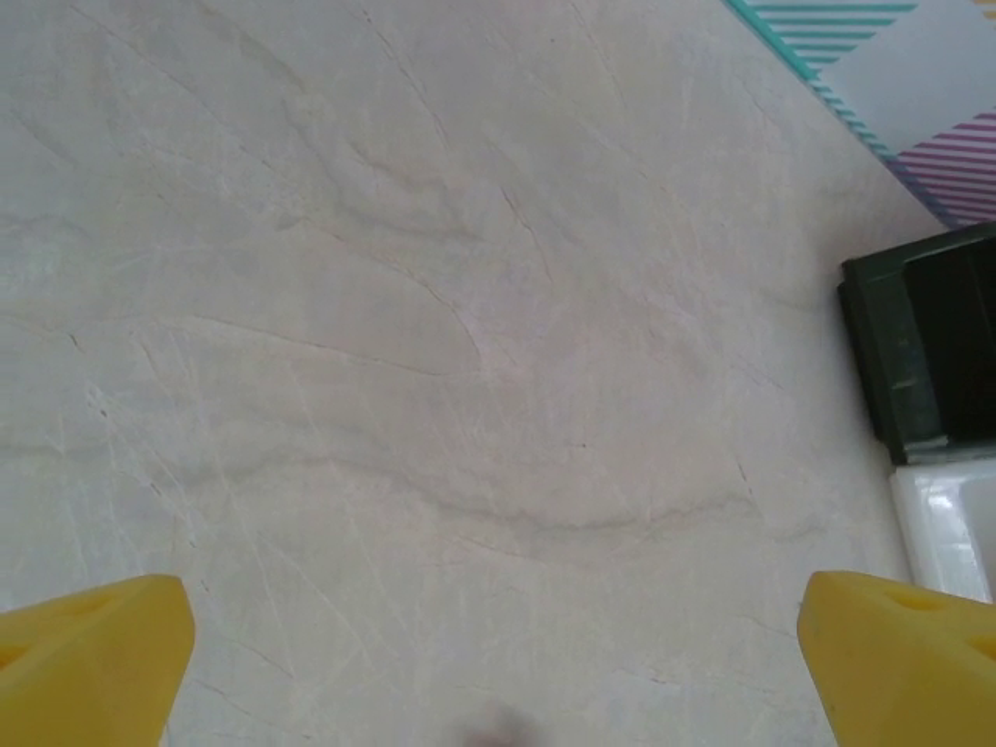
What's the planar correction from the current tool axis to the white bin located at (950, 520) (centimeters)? 24.2 to the right, then 13.5 down
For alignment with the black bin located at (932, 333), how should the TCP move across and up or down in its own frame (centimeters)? 24.7 to the right, then 5.5 down
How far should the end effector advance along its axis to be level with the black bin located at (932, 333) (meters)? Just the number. 0.245
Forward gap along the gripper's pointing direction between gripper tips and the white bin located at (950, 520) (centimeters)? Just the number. 18.3
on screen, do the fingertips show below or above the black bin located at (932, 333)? below
